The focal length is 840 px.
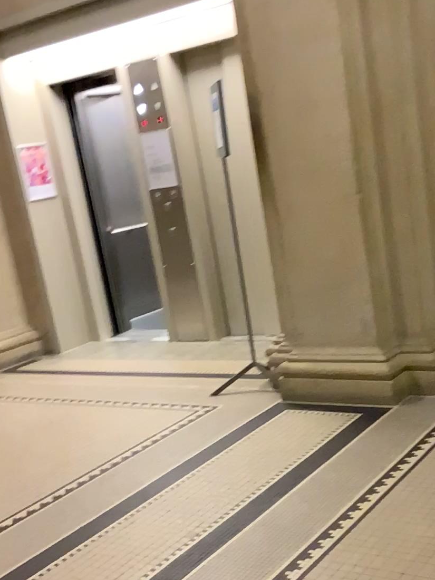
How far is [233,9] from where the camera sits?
4.81 metres

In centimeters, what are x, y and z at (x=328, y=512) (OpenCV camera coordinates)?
(44, 87, 323)

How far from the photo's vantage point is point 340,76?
4.30 m

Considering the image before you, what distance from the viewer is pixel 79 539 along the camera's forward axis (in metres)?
3.37

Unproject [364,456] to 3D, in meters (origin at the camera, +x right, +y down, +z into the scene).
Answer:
(0.66, 0.75, 3.72)

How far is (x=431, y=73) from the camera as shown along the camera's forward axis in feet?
14.5

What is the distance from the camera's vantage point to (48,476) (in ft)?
13.7

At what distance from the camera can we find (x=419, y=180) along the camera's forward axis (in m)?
4.49

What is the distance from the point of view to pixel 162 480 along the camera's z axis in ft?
12.7

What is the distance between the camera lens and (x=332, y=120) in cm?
435

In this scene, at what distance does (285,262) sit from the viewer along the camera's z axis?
4753 mm
